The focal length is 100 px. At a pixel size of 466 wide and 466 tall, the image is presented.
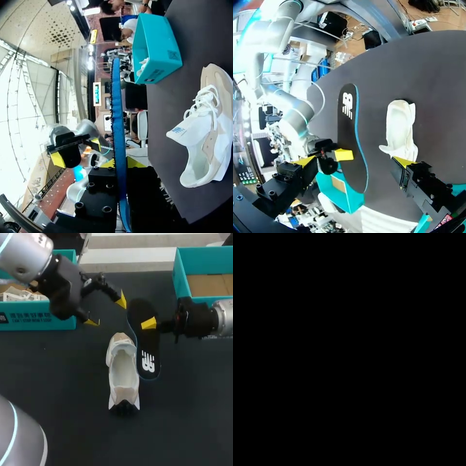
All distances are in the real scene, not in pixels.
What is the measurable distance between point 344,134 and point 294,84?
4458mm

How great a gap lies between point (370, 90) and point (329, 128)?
0.412 metres

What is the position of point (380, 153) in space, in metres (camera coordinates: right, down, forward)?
(0.144, 0.172, 0.438)

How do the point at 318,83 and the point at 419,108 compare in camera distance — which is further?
the point at 318,83

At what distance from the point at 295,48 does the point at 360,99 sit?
2.703 m

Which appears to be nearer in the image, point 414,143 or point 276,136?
point 414,143

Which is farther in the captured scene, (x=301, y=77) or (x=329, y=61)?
(x=301, y=77)

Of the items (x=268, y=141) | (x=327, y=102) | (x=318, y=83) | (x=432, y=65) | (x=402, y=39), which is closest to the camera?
(x=432, y=65)

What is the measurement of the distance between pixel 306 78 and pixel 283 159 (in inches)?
122.13

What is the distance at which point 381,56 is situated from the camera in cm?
40.4

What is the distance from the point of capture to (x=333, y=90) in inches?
25.97

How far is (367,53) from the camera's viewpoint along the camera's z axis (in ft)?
1.494

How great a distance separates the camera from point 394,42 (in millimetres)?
345

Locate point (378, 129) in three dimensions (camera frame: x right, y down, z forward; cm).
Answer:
(12.9, 5.8, 44.5)

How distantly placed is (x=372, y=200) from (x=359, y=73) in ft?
2.470

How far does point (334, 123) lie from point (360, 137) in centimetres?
22.2

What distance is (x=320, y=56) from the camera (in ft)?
5.833

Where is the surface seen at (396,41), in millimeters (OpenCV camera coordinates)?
(206, -341, 338)

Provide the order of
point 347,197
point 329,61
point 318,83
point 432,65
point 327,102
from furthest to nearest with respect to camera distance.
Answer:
point 329,61, point 318,83, point 327,102, point 347,197, point 432,65

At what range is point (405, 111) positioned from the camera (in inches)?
10.66

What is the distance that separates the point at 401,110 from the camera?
272 mm

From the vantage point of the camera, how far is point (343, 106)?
0.225 m

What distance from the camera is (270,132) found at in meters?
2.335
